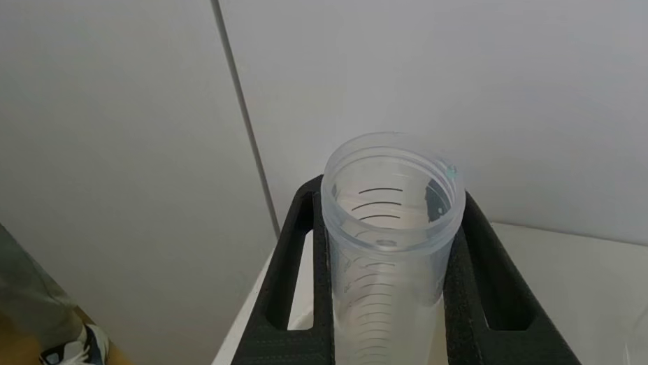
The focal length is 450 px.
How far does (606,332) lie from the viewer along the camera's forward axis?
0.777ft

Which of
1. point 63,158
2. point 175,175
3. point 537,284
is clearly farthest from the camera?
point 63,158

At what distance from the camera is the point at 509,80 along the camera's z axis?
23.4 centimetres

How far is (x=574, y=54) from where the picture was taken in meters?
0.215

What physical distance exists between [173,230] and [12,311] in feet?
2.063

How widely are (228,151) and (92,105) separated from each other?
0.407ft

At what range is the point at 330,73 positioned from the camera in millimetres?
270

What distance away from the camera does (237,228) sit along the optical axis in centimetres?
42.7

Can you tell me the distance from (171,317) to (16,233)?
25.0 centimetres

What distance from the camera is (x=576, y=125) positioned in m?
0.238

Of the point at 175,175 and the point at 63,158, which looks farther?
the point at 63,158

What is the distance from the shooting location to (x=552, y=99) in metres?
0.233

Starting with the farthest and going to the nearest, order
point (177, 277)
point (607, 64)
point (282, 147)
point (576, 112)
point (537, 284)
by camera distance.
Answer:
point (177, 277) → point (282, 147) → point (537, 284) → point (576, 112) → point (607, 64)

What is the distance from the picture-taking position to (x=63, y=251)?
638mm

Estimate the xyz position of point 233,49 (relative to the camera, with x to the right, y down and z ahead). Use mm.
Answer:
(-55, -81, 283)

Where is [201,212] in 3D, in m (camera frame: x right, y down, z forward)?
(-0.116, 0.030, 0.435)

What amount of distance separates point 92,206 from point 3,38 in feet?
0.685

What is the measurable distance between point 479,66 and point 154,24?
0.659 ft

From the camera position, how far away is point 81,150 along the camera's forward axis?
0.435m

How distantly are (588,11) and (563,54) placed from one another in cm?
2.2

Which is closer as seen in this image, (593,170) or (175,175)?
(593,170)

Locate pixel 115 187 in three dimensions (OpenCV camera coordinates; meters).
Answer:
(-0.209, 0.006, 0.462)

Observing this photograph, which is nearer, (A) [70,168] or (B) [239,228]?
(B) [239,228]
